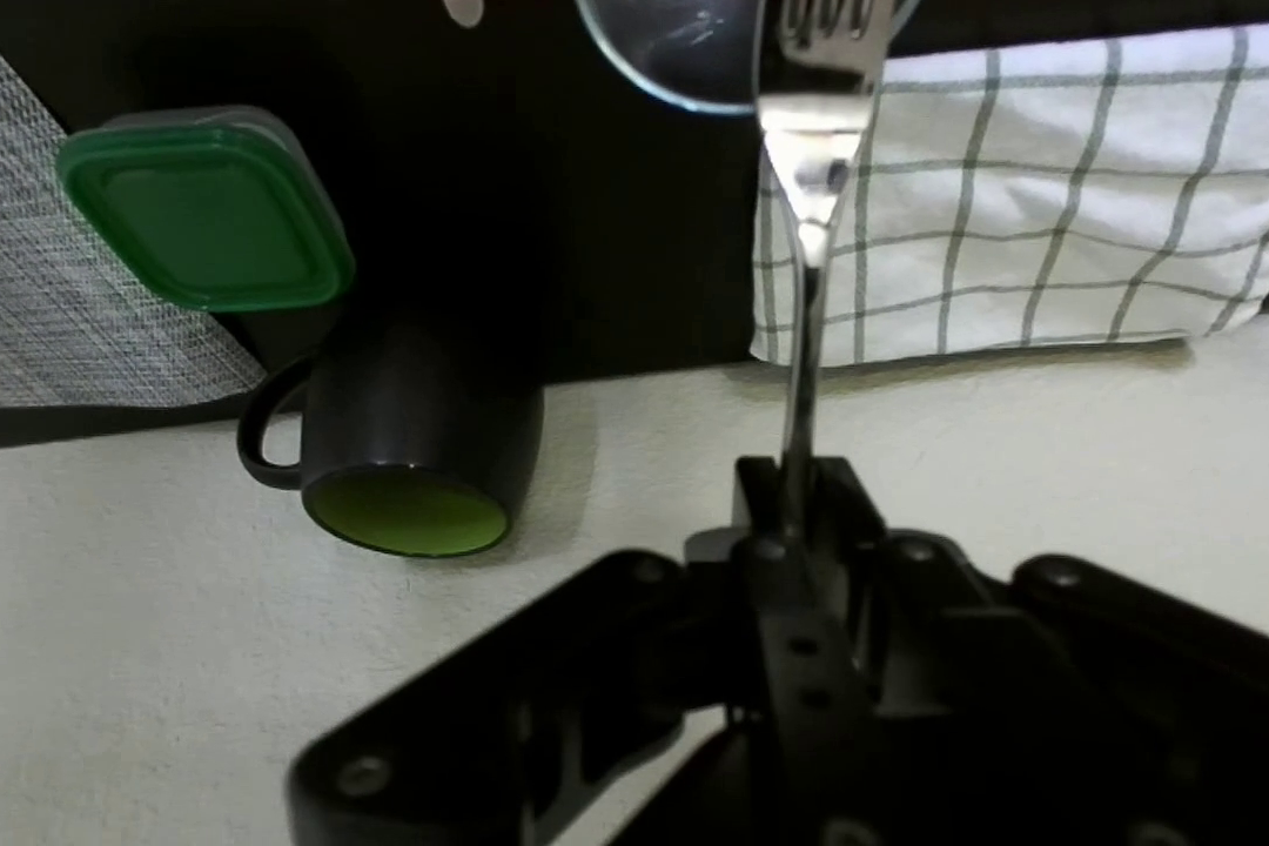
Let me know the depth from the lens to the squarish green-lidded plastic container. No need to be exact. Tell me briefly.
About 12 in from the camera.
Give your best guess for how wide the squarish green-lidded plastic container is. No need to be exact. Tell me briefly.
Probably around 4 in.
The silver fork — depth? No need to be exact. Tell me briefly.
6 in from the camera.
